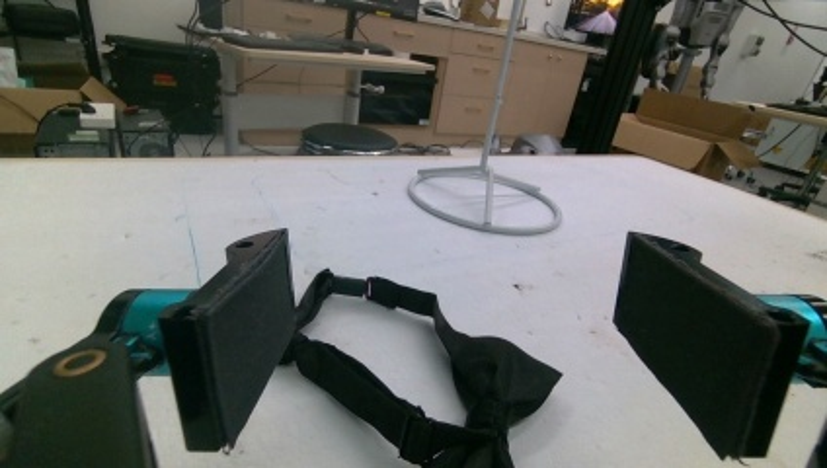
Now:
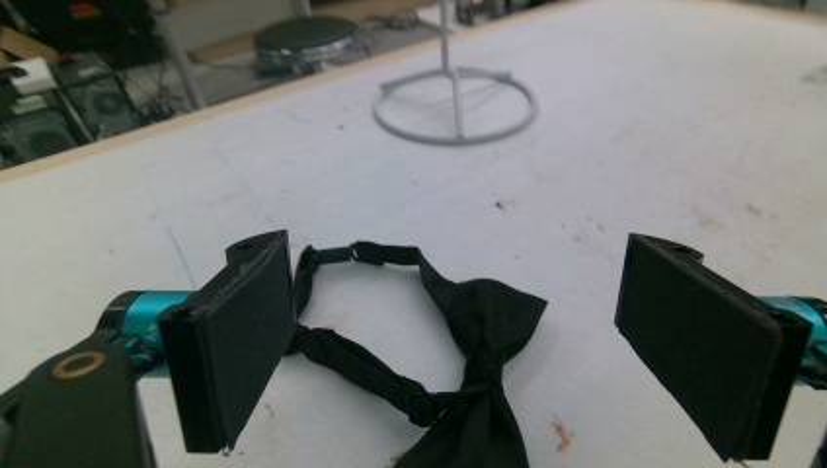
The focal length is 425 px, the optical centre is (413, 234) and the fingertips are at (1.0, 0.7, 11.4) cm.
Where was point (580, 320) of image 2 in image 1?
[592, 405]
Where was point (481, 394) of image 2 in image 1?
[484, 439]
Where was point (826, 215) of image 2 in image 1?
out of view
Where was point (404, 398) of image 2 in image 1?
[400, 423]
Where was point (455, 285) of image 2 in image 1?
[467, 338]
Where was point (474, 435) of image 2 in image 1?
out of view
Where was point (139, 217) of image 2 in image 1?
[165, 216]
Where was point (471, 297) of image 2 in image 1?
[483, 350]
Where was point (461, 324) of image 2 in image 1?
[470, 372]
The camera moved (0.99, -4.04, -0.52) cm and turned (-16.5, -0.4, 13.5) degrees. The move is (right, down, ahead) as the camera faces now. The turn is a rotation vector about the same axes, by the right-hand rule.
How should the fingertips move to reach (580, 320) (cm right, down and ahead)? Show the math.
In image 1: (592, 405)
Lens distortion: small
Without the rotation = (592, 405) rotated by (16.5, 0.4, -13.5) degrees = (605, 232)
Shift in y = 232 - 320 = -88 px
Pixels from centre = 232 - 234 = -2 px
Depth = (focal length · move down - pixels from centre · move ahead) / shift = (425 · (-4.04) - (-2) · (-0.52)) / (-88) = (-1717 - 1.04) / (-88) = -1718.04 / (-88) = 19.5 cm
Right of the camera = (x - centre x) · depth / focal length = (580 - 413) · 19.5 / 425 = 7.7 cm
Down from the camera = (y - centre y) · depth / focal length = (320 - 234) · 19.5 / 425 = 3.9 cm
Offset = (right, down, depth) - fingertips = (7.7, 3.9, 19.5) - (1.0, 0.7, 11.4) = (6.7, 3.2, 8.1) cm
Between the fingers? no
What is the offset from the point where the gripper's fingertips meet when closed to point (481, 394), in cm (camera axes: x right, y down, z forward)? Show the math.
In image 1: (484, 439)
Lens distortion: small
Without the rotation = (484, 439) rotated by (16.5, 0.4, -13.5) degrees = (510, 284)
Shift in y = 284 - 394 = -110 px
Pixels from centre = 284 - 234 = 50 px
Depth = (focal length · move down - pixels from centre · move ahead) / shift = (425 · (-4.04) - 50 · (-0.52)) / (-110) = (-1717 - (-26)) / (-110) = -1691 / (-110) = 15.4 cm
Right of the camera = (x - centre x) · depth / focal length = (481 - 413) · 15.4 / 425 = 2.5 cm
Down from the camera = (y - centre y) · depth / focal length = (394 - 234) · 15.4 / 425 = 5.8 cm
Offset = (right, down, depth) - fingertips = (2.5, 5.8, 15.4) - (1.0, 0.7, 11.4) = (1.5, 5.1, 4.0) cm
Between the fingers? no
